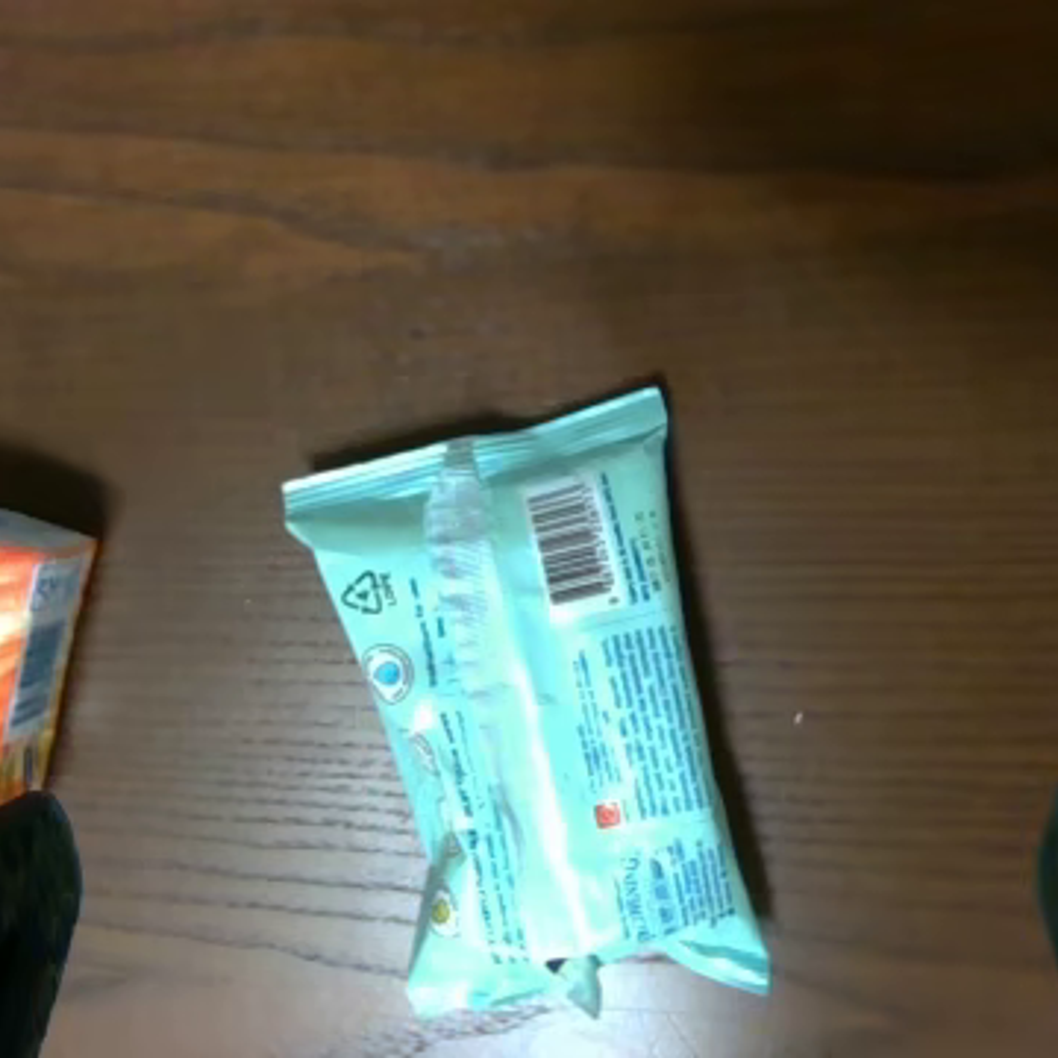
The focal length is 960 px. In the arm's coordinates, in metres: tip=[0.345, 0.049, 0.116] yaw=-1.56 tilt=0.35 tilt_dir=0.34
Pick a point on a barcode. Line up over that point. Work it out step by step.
Barcode: at (565, 518)
Going straight down, the gripper lands at: (603, 647)
Error right in the picture: about -0.008 m
Error up in the picture: about 0.026 m
Picture right, in the arm's axes = (cos(yaw), sin(yaw)) = (cos(-1.56), sin(-1.56)) = (0.011, -1.000)
Picture up, in the arm's axes = (-sin(yaw), cos(yaw)) = (1.000, 0.011)
Move = error right * picture right + error up * picture up = -0.008 * (0.011, -1.000) + 0.026 * (1.000, 0.011) = (0.026, 0.008) m
Goal = tip + move = (0.345, 0.049) + (0.026, 0.008) = (0.371, 0.057) m
Length of the move = sqrt(0.026^2 + 0.008^2) = 0.027 m
Lined up before the move (within 0.02 m)? 0.027 >= 0.02, so no
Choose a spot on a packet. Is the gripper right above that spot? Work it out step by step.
Packet: at (486, 542)
Going straight down, the gripper lands at: (603, 647)
Error right in the picture: about -0.025 m
Error up in the picture: about 0.021 m
Picture right, in the arm's axes = (cos(yaw), sin(yaw)) = (cos(-1.56), sin(-1.56)) = (0.011, -1.000)
Picture up, in the arm's axes = (-sin(yaw), cos(yaw)) = (1.000, 0.011)
Move = error right * picture right + error up * picture up = -0.025 * (0.011, -1.000) + 0.021 * (1.000, 0.011) = (0.021, 0.025) m
Goal = tip + move = (0.345, 0.049) + (0.021, 0.025) = (0.366, 0.074) m
Length of the move = sqrt(0.021^2 + 0.025^2) = 0.033 m
Lined up (within 0.02 m)? 0.033 >= 0.02, so no
